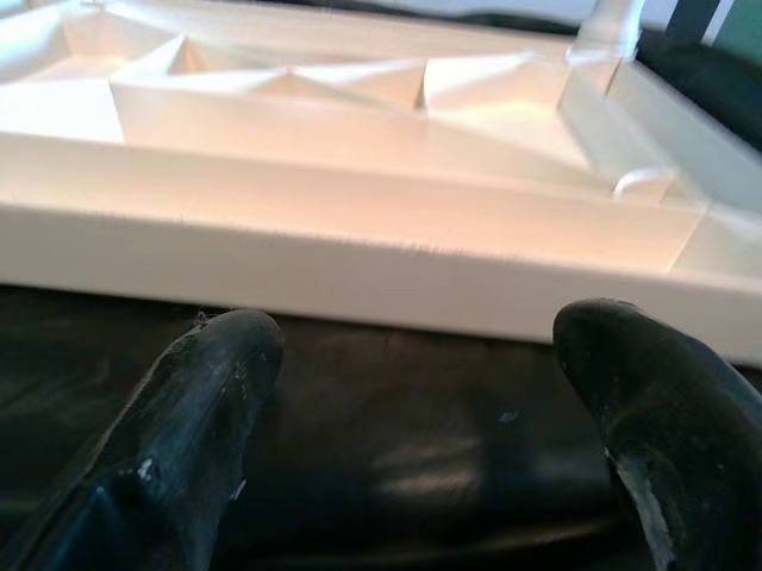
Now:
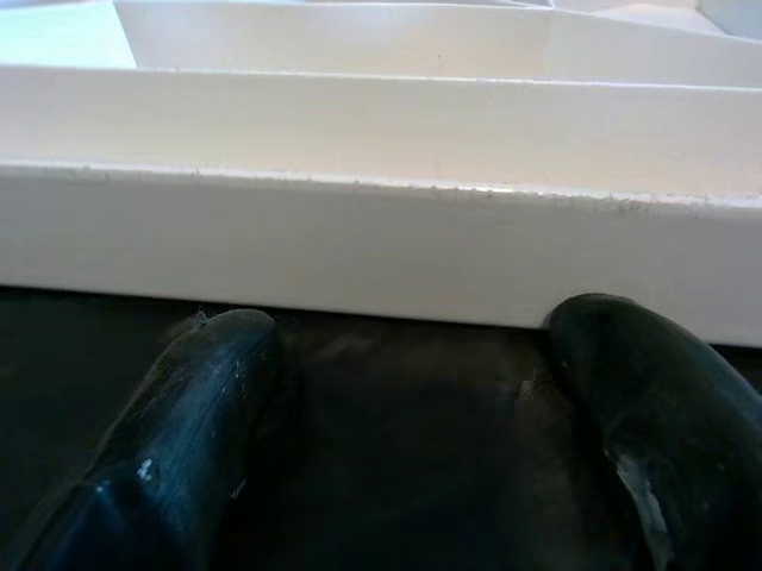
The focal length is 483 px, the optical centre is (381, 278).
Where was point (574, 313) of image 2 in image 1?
on the gripper
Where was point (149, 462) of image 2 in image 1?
on the gripper
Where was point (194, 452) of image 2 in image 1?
on the gripper
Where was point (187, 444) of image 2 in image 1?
on the gripper
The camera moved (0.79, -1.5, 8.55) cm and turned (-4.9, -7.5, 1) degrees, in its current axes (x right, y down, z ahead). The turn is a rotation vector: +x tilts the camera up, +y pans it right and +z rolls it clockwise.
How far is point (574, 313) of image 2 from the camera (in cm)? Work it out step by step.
Same point in image 1: it moves with the camera, so can't triangulate
Depth ≈ 8.9 cm
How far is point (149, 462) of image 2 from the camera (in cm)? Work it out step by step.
Same point in image 1: it moves with the camera, so can't triangulate
Depth ≈ 5.7 cm
